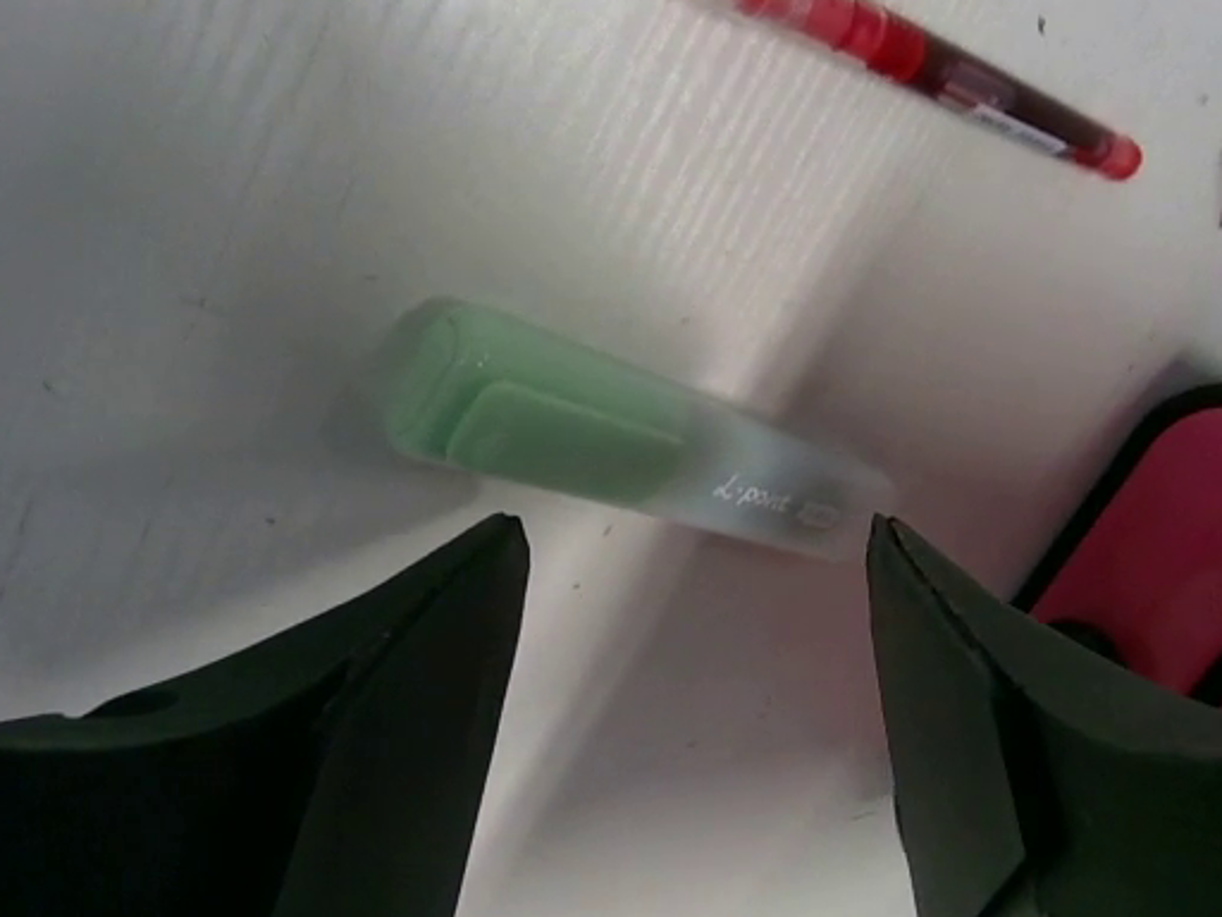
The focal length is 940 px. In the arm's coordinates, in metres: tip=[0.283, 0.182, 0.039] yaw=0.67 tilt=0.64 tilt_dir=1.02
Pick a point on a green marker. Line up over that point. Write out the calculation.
Green marker: pixel (614, 450)
Spot straight below the gripper: (649, 481)
Error right in the picture ~ -0.006 m
Error up in the picture ~ 0.011 m
Picture right, in the arm's axes = (cos(yaw), sin(yaw)) = (cos(0.67), sin(0.67)) = (0.784, 0.621)
Picture up, in the arm's axes = (-sin(yaw), cos(yaw)) = (-0.621, 0.784)
Move = error right * picture right + error up * picture up = -0.006 * (0.784, 0.621) + 0.011 * (-0.621, 0.784) = (-0.012, 0.005) m
New position = tip + move = (0.283, 0.182) + (-0.012, 0.005) = (0.271, 0.187) m
Distance to move = sqrt((-0.012)**2 + 0.005**2) = 0.013 m
Lined up before the move (within 0.02 m)? 0.013 < 0.02, so yes
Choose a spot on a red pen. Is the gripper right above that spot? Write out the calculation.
Red pen: pixel (900, 44)
Spot straight below the gripper: (649, 481)
Error right in the picture ~ 0.050 m
Error up in the picture ~ 0.063 m
Picture right, in the arm's axes = (cos(yaw), sin(yaw)) = (cos(0.67), sin(0.67)) = (0.784, 0.621)
Picture up, in the arm's axes = (-sin(yaw), cos(yaw)) = (-0.621, 0.784)
Move = error right * picture right + error up * picture up = 0.050 * (0.784, 0.621) + 0.063 * (-0.621, 0.784) = (0.000, 0.080) m
New position = tip + move = (0.283, 0.182) + (0.000, 0.080) = (0.283, 0.262) m
Distance to move = sqrt(0.000**2 + 0.080**2) = 0.080 m
Lined up (within 0.02 m)? 0.080 >= 0.02, so no
